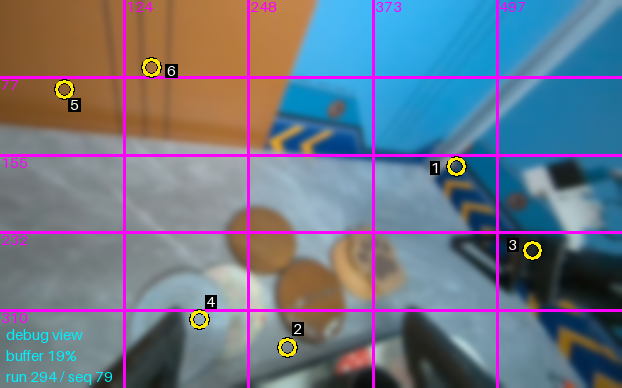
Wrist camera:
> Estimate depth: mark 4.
Approximately 11.3 in.
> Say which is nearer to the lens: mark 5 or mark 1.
Closer: mark 5
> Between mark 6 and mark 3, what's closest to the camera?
Mark 3 is closer to the camera.
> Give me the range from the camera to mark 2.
Its depth is about 13.0 in.
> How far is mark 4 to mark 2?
Somewhere around 4.6 in.
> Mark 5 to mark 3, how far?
About 25.2 in.
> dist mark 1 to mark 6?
They're about 33.1 in apart.
